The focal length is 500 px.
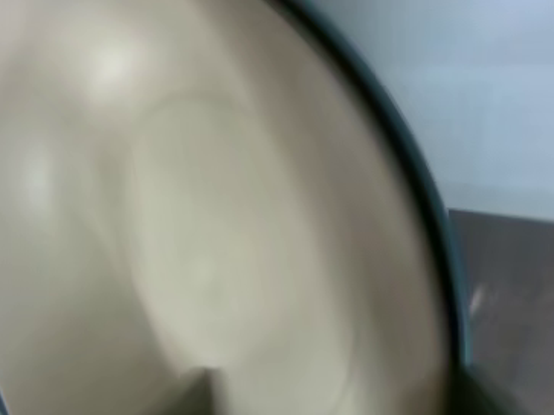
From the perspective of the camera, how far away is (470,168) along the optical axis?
144 mm

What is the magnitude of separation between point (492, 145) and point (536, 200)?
0.020 meters

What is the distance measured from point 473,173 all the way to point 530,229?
2.4 centimetres

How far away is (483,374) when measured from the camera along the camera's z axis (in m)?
0.160

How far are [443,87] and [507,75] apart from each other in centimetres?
1.8

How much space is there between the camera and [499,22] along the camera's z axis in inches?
5.11

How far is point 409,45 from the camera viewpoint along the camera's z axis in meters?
0.143

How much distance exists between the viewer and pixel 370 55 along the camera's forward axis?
0.150 m

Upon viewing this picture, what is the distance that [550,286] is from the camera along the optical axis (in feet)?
0.464

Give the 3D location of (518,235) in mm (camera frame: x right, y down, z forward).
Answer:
(73, 8, 142)

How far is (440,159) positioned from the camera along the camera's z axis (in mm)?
148

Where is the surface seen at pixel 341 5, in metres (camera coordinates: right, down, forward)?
(0.020, -0.062, 0.150)

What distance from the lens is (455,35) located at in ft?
0.447

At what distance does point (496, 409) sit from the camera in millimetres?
71

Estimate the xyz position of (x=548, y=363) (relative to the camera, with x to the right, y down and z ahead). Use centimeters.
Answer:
(8.6, 4.9, 14.8)

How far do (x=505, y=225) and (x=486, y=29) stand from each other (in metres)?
0.057
